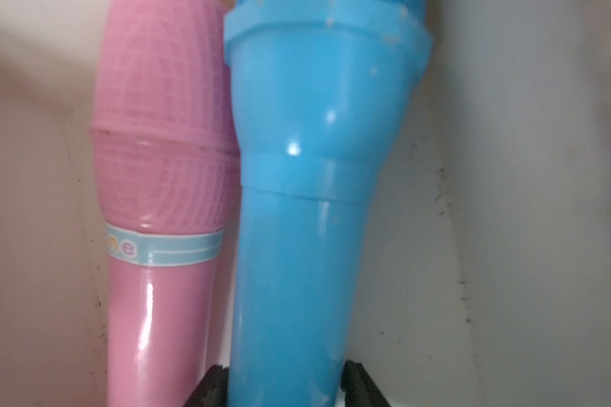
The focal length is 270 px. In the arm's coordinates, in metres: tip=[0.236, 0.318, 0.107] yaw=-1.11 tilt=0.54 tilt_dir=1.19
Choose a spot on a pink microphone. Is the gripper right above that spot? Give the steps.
Pink microphone: at (161, 130)
Where the gripper would land: (289, 379)
Gap right in the picture ≈ -0.027 m
Gap up in the picture ≈ 0.075 m
Picture right, in the arm's axes = (cos(yaw), sin(yaw)) = (cos(-1.11), sin(-1.11)) = (0.445, -0.896)
Picture up, in the arm's axes = (-sin(yaw), cos(yaw)) = (0.896, 0.445)
Move = gap right × picture right + gap up × picture up = -0.027 × (0.445, -0.896) + 0.075 × (0.896, 0.445) = (0.055, 0.058) m
New position = tip + move = (0.236, 0.318) + (0.055, 0.058) = (0.291, 0.376) m
Length of the move = √(0.055² + 0.058²) = 0.080 m
Lined up (within 0.02 m)? 0.080 ≥ 0.02, so no
